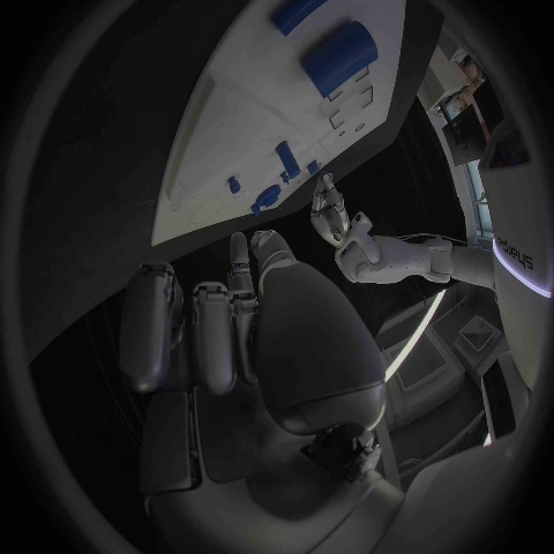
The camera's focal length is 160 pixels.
> I need to know: is pixel (221, 224) nearer the camera than pixel (206, 206) is?
(A) No (B) Yes
(A)
> Estimate the depth separation of pixel (172, 241) relative to pixel (334, 109).
(A) 0.058 m (B) 0.113 m
(B)
> How far off is pixel (178, 144) from whoever took this picture?
(A) 0.096 m (B) 0.049 m
(A)
> Work out how far pixel (299, 117) is from the camera's viewpoint.
(A) 0.149 m (B) 0.236 m (C) 0.094 m (D) 0.060 m
(A)
> Report the depth value at pixel (257, 149).
(A) 0.070 m (B) 0.033 m (C) 0.150 m (D) 0.323 m
(C)
> Give me the direct distance from pixel (178, 144) to pixel (334, 109).
(A) 0.171 m (B) 0.091 m
(A)
